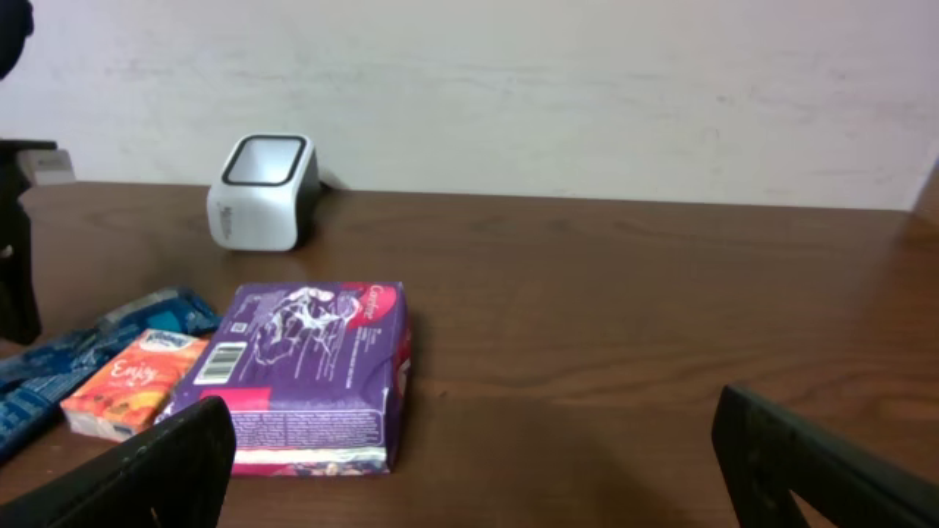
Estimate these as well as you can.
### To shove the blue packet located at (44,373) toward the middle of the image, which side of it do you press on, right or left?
left

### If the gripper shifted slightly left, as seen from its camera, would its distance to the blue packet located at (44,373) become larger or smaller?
smaller

